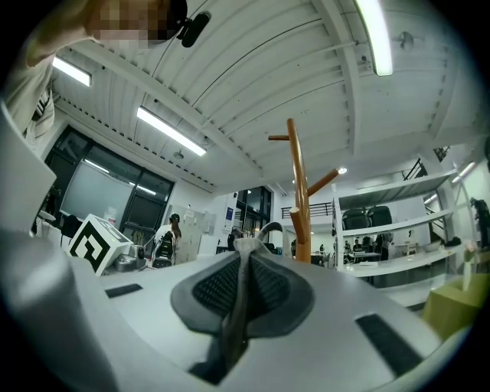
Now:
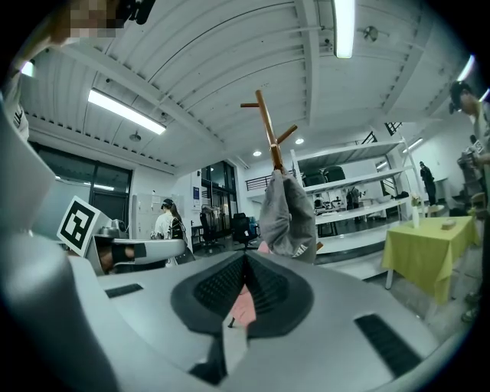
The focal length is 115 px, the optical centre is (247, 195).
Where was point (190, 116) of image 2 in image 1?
[230, 142]
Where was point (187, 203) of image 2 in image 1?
[219, 222]
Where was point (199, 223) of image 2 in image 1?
[225, 244]
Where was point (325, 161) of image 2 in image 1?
[370, 198]
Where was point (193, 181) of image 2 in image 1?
[228, 201]
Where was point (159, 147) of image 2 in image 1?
[200, 166]
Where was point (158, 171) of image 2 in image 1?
[197, 187]
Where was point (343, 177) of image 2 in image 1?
[389, 220]
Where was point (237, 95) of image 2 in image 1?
[276, 123]
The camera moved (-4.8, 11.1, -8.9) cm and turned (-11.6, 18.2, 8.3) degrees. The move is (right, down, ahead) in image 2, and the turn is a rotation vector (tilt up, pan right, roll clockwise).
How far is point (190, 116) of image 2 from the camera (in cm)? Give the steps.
In image 1: (230, 142)
Lens distortion: too large to triangulate
Depth ~ 146.9 cm
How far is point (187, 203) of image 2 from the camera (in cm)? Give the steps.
In image 1: (219, 222)
Lens distortion: small
Corrected for the turn = (219, 222) rotated by (11.6, -18.2, -8.3) degrees = (180, 207)
Shift in x = 180 - 187 = -7 px, too small to triangulate
Depth ~ 331.9 cm
